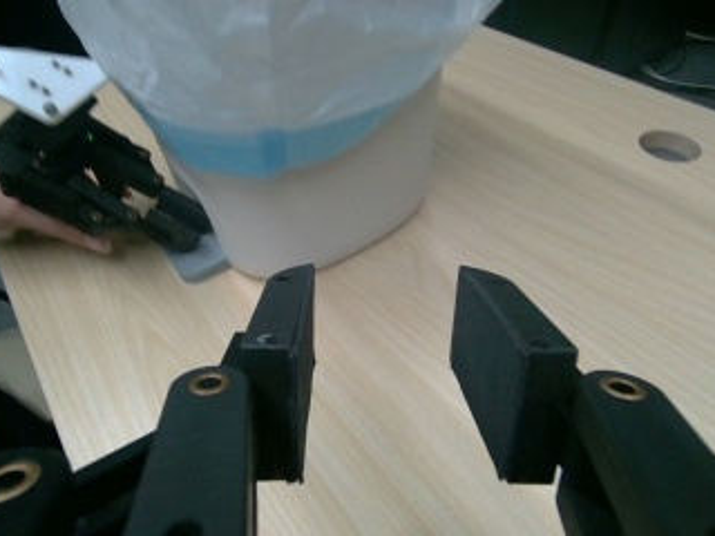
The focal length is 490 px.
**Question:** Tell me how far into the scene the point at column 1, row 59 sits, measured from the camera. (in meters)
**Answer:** I'd say 0.25 meters.

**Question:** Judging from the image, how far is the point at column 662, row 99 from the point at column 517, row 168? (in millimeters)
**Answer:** Straight line: 193 millimeters.

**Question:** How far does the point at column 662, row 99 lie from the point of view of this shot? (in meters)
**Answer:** 0.49 meters or so.

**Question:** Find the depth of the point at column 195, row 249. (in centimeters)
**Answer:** 35 centimeters.

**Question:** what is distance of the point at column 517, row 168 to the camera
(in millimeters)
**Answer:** Close to 420 millimeters.

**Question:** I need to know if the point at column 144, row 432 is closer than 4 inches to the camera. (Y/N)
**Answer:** N

